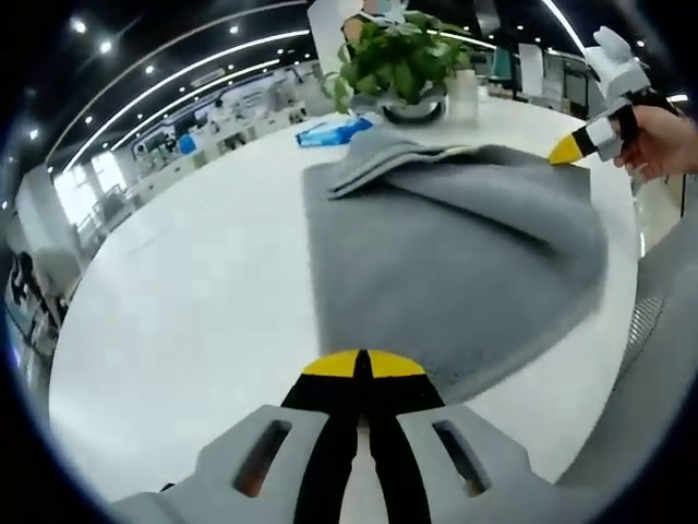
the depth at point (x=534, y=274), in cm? Point (x=534, y=274) sits about 13.7 centimeters away.
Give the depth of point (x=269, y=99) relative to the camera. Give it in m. It's about 2.675 meters away.
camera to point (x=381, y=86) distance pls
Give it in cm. 41.4 centimeters.
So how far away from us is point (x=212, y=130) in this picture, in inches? About 89.7 inches from the camera.
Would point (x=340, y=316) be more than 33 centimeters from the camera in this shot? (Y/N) N.
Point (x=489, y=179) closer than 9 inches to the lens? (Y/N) Y.
